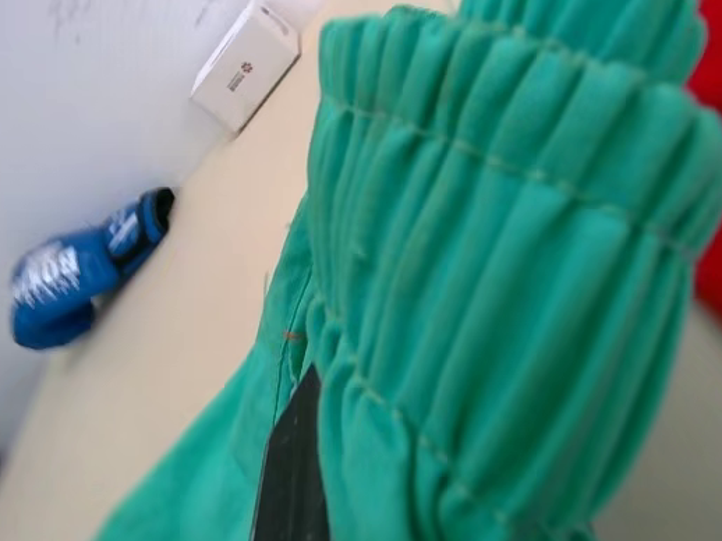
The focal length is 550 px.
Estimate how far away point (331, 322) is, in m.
0.072
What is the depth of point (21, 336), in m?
0.718
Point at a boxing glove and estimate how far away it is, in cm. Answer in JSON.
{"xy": [81, 265], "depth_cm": 71.1}
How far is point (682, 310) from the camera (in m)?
0.059
